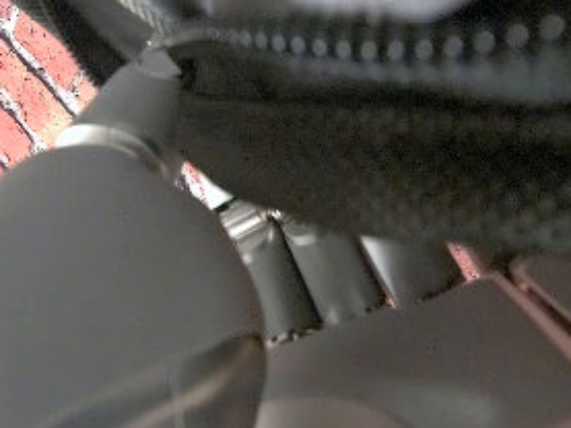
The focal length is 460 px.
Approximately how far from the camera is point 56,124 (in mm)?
560

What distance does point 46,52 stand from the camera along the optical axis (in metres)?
0.534

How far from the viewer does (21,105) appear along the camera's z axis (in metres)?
0.571

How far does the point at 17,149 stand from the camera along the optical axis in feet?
1.948
